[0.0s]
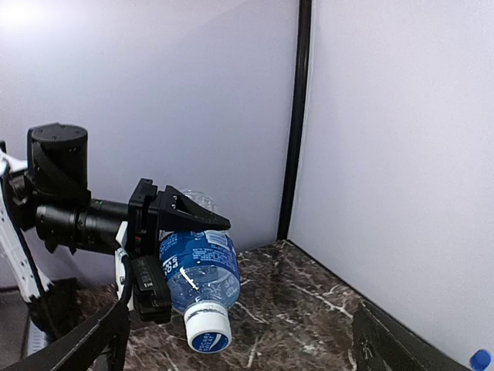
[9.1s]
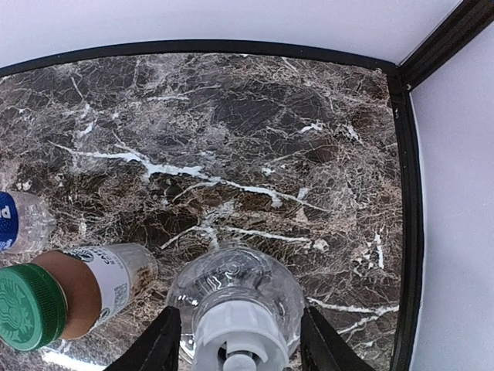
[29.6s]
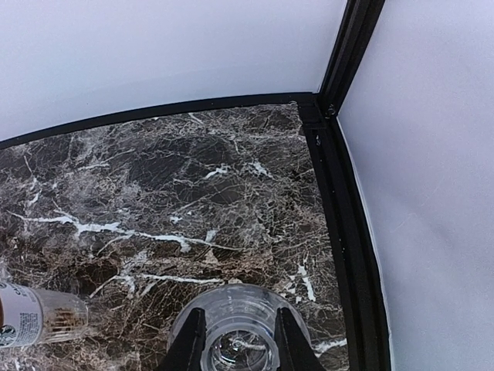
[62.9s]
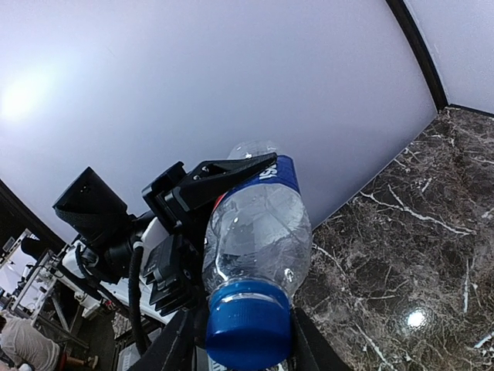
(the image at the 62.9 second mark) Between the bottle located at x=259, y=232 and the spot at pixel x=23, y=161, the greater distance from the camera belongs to the spot at pixel x=23, y=161.
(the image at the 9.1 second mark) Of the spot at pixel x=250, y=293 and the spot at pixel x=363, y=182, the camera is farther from the spot at pixel x=363, y=182.
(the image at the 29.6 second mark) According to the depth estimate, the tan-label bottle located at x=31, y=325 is 14.0 cm from the camera.
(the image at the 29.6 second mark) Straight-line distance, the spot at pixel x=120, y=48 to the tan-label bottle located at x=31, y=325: 29.8 cm.
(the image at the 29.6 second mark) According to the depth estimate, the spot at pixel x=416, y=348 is 20.5 cm from the camera.
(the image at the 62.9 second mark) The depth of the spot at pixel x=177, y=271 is 13.6 cm.
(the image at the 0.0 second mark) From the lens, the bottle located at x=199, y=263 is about 19.4 cm away.
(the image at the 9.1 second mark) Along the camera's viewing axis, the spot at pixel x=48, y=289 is 8.9 cm out.
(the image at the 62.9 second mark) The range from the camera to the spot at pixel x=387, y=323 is 31.8 cm.
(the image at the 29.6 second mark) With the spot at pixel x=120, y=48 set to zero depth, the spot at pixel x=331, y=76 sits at 5.8 cm.
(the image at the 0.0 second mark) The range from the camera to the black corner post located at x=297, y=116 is 81.7 cm.
